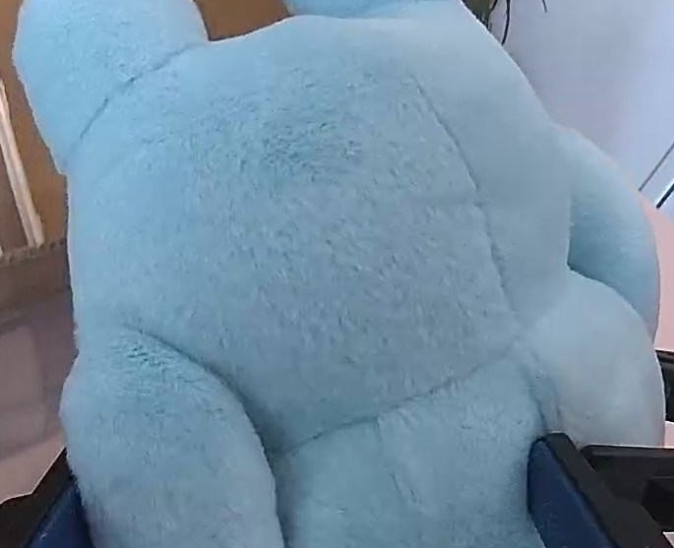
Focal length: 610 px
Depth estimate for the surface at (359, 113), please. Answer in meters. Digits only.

0.10

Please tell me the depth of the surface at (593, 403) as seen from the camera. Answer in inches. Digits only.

5

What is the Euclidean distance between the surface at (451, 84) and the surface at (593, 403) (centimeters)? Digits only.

7

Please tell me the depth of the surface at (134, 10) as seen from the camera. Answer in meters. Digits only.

0.10

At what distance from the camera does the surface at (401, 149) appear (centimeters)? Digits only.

10

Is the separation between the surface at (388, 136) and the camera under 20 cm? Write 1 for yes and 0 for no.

1

